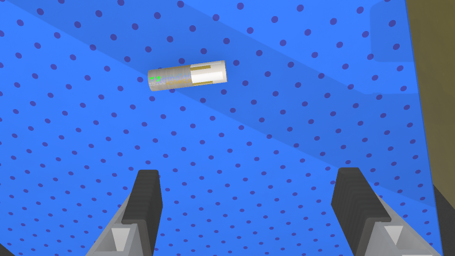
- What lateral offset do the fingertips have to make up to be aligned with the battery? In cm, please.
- left 3.4 centimetres
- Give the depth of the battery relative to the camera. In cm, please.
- 25.7 centimetres
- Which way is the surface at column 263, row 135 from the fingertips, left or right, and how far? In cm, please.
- right 3.6 centimetres
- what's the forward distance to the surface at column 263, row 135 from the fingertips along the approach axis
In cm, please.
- 17.6 centimetres
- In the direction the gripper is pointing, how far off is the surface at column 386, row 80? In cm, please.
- 17.3 centimetres
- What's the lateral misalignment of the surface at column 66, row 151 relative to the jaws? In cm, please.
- left 16.2 centimetres
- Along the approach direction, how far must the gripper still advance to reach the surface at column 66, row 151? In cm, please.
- 17.9 centimetres
